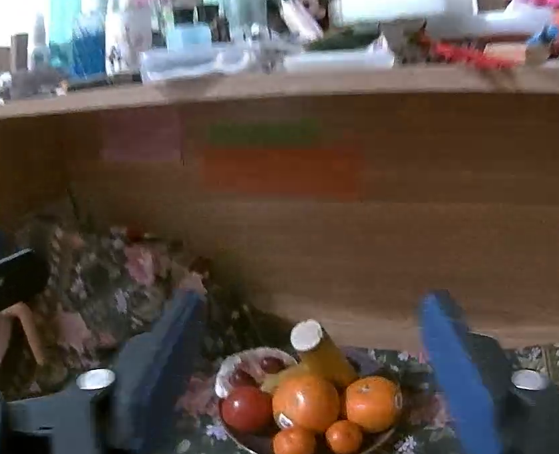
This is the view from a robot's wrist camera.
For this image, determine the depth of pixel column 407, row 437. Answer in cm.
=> 35.8 cm
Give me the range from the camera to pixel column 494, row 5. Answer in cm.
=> 35.0 cm
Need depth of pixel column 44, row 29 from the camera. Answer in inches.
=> 15.5 in
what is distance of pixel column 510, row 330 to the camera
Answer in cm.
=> 45.6 cm
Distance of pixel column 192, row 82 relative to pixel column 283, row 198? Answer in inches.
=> 10.2 in
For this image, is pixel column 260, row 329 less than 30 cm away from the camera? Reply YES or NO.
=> NO
